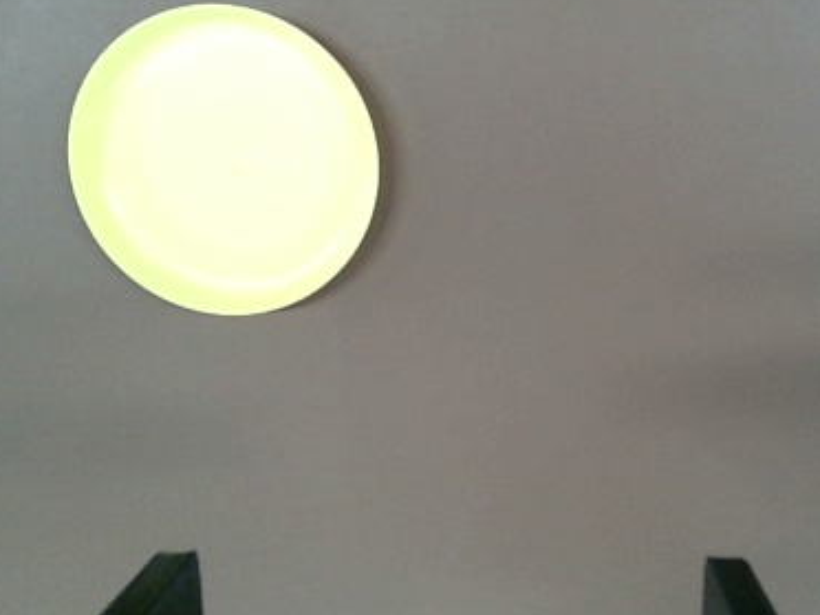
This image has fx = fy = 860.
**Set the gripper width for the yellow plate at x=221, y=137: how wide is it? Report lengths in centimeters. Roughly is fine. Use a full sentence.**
The true width of the yellow plate at x=221, y=137 is 19 centimeters.

